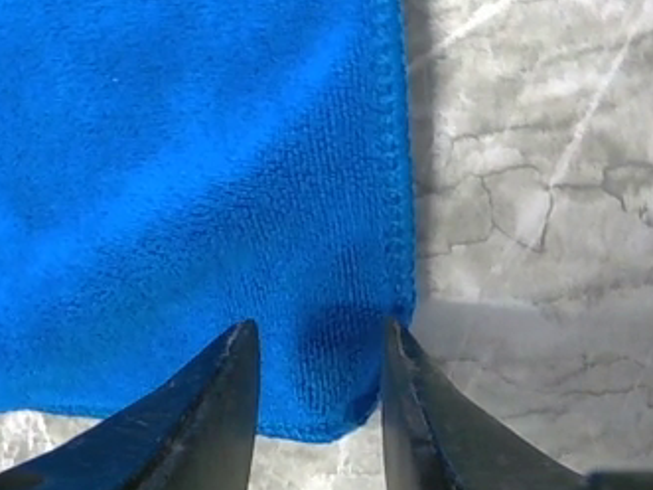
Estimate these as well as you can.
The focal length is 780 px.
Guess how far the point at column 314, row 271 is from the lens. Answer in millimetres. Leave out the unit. 159
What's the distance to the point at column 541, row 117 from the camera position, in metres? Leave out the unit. 0.137
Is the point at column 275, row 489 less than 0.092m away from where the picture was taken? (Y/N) N
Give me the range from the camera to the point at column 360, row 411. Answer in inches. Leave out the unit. 6.6
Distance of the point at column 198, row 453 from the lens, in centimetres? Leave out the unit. 9.7
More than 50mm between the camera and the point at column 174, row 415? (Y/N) Y
